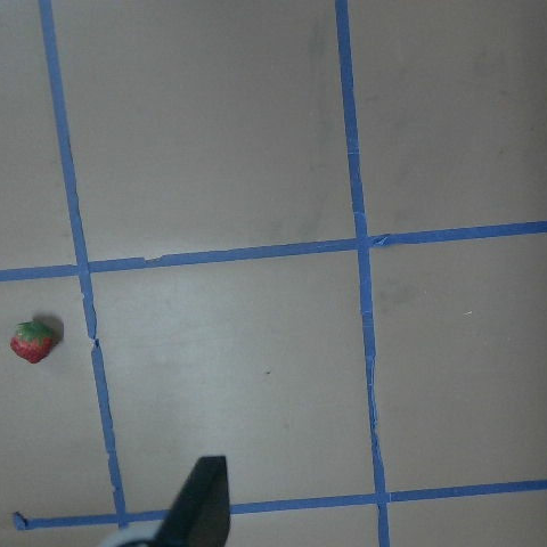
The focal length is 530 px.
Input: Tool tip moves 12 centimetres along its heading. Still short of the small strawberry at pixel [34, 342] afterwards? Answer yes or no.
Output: Yes.
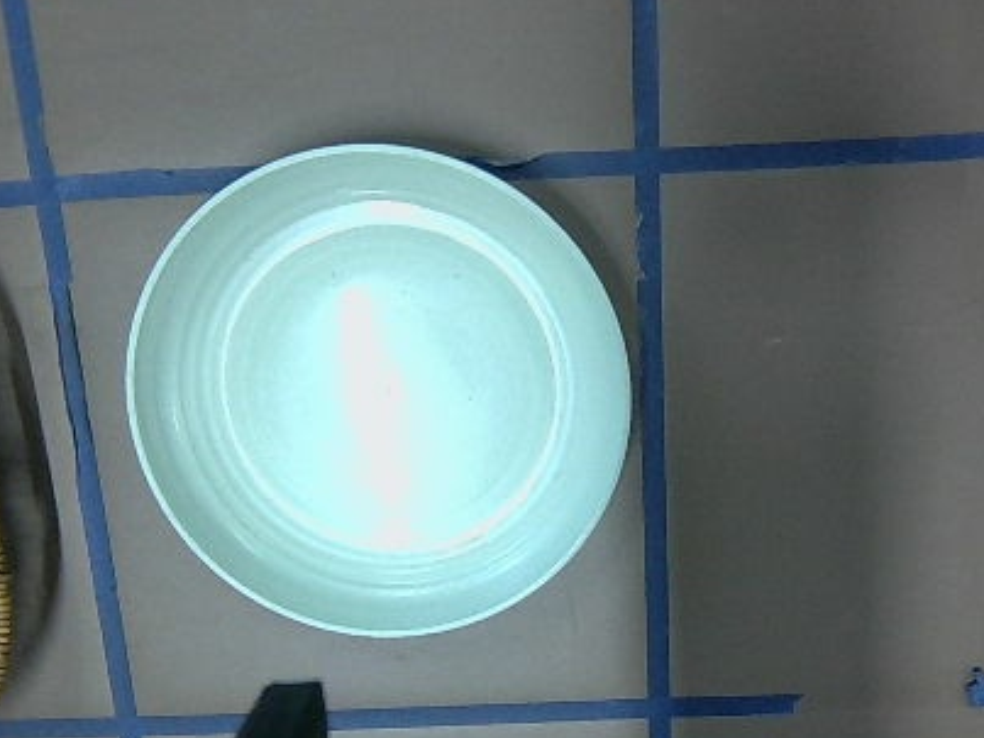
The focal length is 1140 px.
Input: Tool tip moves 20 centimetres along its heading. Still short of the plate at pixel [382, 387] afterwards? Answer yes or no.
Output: Yes.
